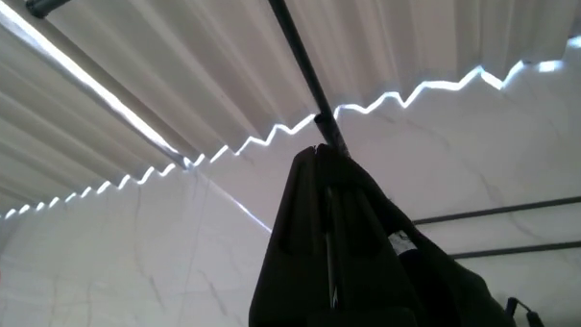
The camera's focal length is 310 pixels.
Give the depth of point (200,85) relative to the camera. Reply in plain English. Roughly 1.31 m from the viewpoint.
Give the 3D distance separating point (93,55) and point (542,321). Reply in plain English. Approximately 1.74 m.
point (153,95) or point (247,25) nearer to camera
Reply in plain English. The nearer one is point (247,25).
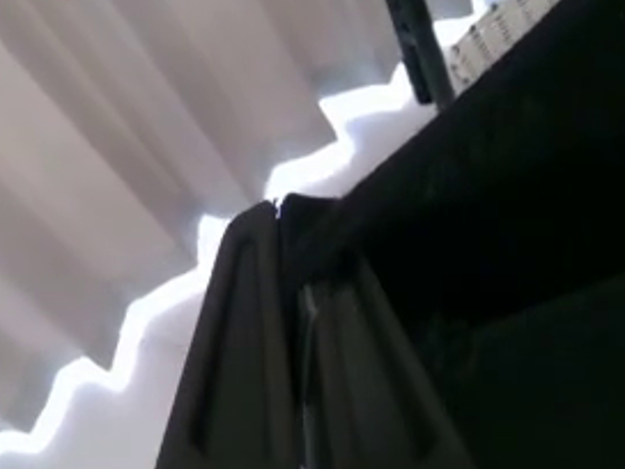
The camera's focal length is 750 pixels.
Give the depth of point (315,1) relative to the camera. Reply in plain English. Roughly 1.43 m from the viewpoint.
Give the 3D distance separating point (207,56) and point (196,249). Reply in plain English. Approximately 0.39 m.
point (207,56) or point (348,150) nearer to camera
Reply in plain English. The nearer one is point (207,56).
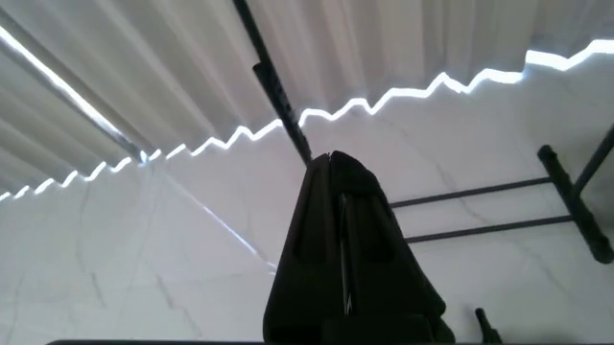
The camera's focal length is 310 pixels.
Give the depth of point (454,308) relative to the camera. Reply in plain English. Roughly 0.91 m from the viewpoint.
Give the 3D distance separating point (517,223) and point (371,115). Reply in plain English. Approximately 0.72 m.
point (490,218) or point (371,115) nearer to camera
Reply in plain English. The nearer one is point (490,218).
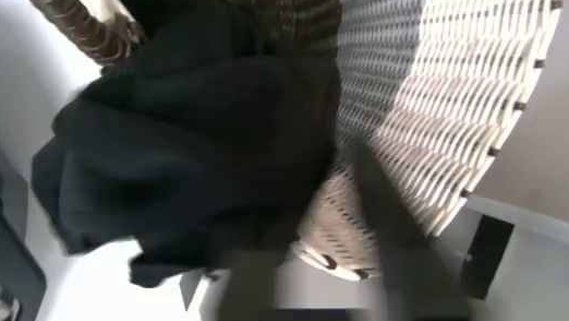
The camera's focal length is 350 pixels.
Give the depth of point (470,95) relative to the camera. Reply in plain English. Roughly 0.31 m from the viewpoint.
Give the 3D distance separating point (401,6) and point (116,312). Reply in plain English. Approximately 0.68 m.
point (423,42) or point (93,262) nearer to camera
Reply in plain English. The nearer one is point (423,42).
